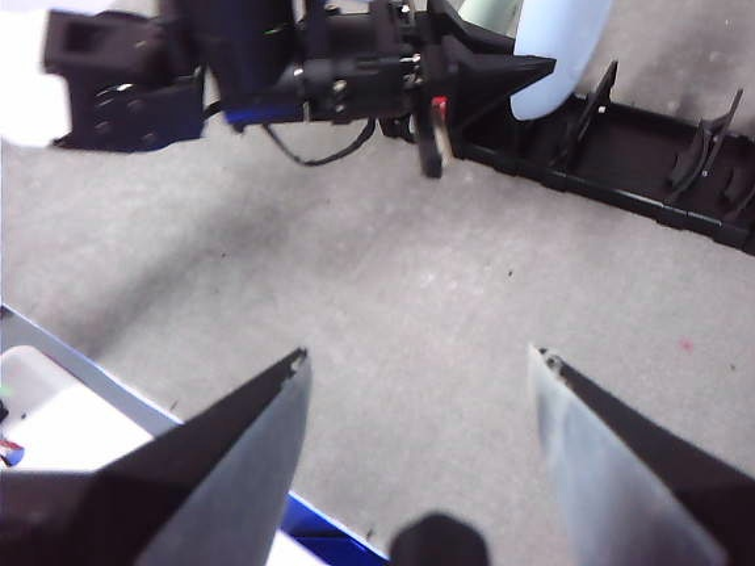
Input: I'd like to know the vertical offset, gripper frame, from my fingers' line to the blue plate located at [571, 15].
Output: Up: 7.4 cm
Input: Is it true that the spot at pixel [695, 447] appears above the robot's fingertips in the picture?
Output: No
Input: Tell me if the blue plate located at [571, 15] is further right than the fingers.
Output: Yes
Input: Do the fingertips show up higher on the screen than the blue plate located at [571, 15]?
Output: No
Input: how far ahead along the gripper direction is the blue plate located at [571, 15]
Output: 28.5 cm
